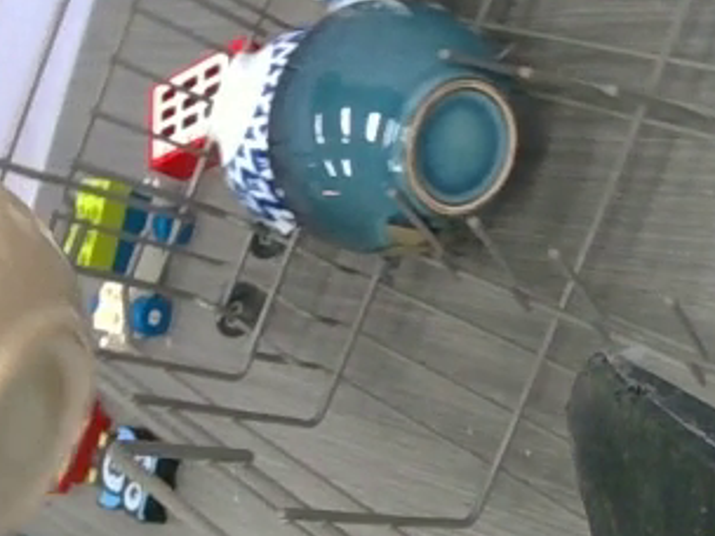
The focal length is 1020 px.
In camera coordinates, the dark teal bowl seen at <389, 109> has a depth of 43.3 cm.
The estimated width of the dark teal bowl seen at <389, 109> is 11.0 cm.
